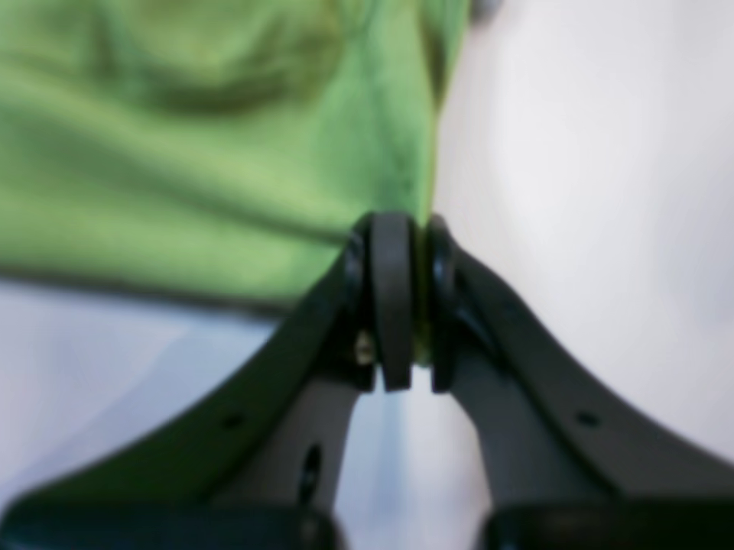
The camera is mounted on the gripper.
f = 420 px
**What's the distance from my viewpoint to the surface at (260, 137) in mm? Format: JSON**
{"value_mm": 134}

**From this vantage point, how far off is the surface at (63, 221) in mm? Format: JSON**
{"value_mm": 135}

**Give me the depth of the surface at (31, 172). (in mm) Format: JSON**
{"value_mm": 133}

**In this picture, how far from the camera is the surface at (576, 24) in mm? Format: JSON**
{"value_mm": 136}

**Estimate, in the real 3D scene, the distance from the surface at (63, 221) to the surface at (443, 103). (in mm) Format: JSON**
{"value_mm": 123}

**Range to the surface at (641, 326) in mm? Format: JSON**
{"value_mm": 144}

**Estimate, in the real 3D scene, the distance from the surface at (348, 141) to the surface at (641, 326). (in mm) Format: JSON**
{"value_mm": 123}

**Let me know whether the surface at (443, 103) is farther from the camera than 200 millimeters. Format: JSON**
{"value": false}

